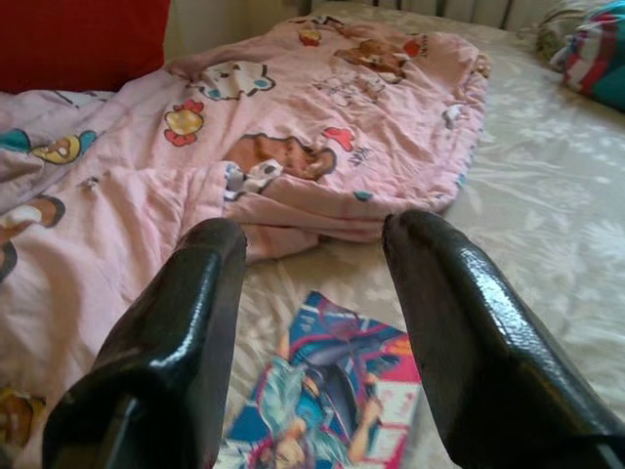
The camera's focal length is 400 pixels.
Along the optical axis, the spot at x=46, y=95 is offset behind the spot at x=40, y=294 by 26.8cm.
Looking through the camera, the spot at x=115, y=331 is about 6.1cm away.
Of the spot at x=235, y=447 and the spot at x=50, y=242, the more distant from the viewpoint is the spot at x=50, y=242.
